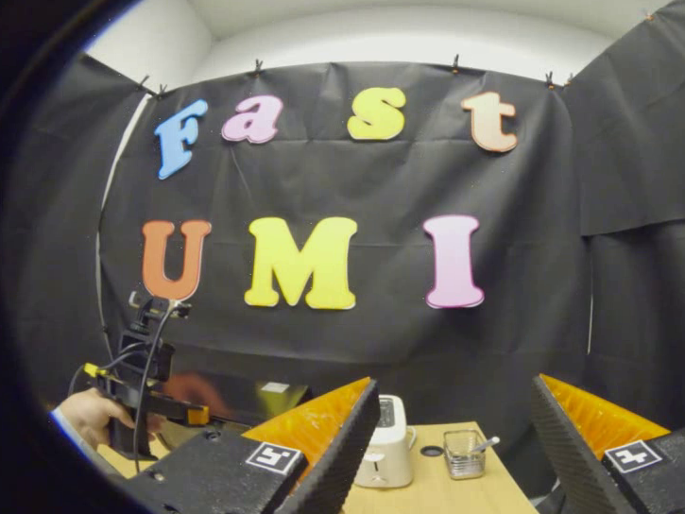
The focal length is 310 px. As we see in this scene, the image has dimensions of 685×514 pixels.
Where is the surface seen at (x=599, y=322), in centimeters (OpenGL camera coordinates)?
(75.8, -23.5, -65.1)

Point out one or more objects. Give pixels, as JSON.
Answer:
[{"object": "oven", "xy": [256, 394]}]

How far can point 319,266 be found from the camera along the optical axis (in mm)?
918

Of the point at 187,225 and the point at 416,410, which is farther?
the point at 187,225

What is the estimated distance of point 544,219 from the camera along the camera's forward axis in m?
0.797

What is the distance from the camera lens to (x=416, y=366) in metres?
0.824

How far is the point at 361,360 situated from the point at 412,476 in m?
0.429

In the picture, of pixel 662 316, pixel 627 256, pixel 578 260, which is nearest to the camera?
pixel 662 316

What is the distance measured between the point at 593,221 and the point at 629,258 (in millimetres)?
209

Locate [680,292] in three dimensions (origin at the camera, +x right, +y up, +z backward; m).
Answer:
(0.729, -0.091, -0.346)

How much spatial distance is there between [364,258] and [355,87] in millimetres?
721

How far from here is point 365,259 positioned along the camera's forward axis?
89.4 centimetres

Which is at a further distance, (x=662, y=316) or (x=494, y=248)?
(x=494, y=248)

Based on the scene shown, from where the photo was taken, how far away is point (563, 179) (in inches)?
31.26

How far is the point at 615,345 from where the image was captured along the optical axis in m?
0.560

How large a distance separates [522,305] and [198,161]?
1267mm

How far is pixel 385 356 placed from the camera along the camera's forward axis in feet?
2.769

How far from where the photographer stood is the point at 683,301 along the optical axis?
334 mm
